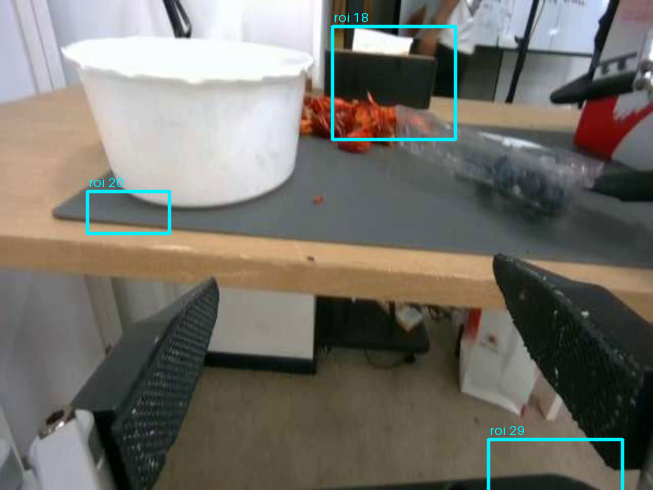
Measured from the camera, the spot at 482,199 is 35.8 centimeters away.
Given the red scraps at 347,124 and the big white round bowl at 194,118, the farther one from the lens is the red scraps.
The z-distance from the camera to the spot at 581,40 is 245.7 centimeters.
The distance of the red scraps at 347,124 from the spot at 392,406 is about 83.8 centimeters.
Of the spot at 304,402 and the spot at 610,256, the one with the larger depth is the spot at 304,402.
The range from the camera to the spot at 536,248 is 28.6 centimeters.
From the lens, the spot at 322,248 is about 26.7 centimeters away.
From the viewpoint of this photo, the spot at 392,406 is 111.6 centimeters away.
